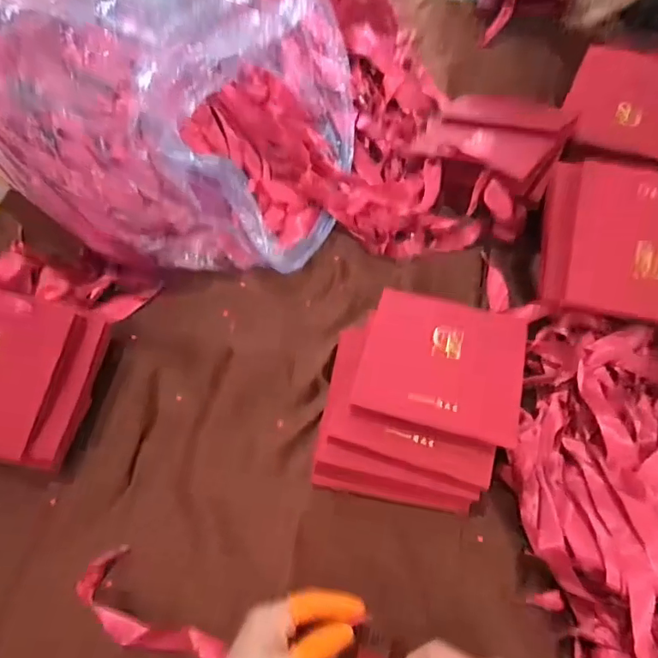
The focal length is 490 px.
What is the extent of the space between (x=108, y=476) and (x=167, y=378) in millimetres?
104

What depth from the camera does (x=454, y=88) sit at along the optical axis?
0.683m

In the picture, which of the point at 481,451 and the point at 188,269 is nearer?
the point at 481,451

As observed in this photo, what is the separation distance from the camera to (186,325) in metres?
0.502

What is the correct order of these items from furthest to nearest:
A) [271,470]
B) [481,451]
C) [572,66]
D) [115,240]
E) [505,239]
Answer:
[572,66] → [505,239] → [115,240] → [271,470] → [481,451]

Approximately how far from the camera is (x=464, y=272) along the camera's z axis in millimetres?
525

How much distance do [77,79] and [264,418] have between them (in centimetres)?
35.0

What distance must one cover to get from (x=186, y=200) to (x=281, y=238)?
11.8 centimetres

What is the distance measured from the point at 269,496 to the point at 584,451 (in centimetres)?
27.2

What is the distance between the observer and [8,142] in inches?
18.54

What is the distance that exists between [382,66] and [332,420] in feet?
1.470

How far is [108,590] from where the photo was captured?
39.1cm

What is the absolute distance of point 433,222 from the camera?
0.531 m

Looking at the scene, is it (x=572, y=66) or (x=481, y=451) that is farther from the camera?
(x=572, y=66)

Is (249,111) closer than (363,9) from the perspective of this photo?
Yes

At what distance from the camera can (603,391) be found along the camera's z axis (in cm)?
44.2

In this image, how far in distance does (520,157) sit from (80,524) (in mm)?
543

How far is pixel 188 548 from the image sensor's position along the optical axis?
41.4cm

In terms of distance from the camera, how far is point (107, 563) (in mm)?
400

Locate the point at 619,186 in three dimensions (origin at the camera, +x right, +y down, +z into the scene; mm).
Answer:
(268, -129, 470)

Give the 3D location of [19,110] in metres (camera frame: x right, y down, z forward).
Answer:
(-0.271, -0.189, 0.445)

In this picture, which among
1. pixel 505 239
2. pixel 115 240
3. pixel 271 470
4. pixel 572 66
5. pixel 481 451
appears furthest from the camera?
pixel 572 66

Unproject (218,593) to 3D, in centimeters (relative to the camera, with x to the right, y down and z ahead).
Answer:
(-9.4, 22.5, 40.0)
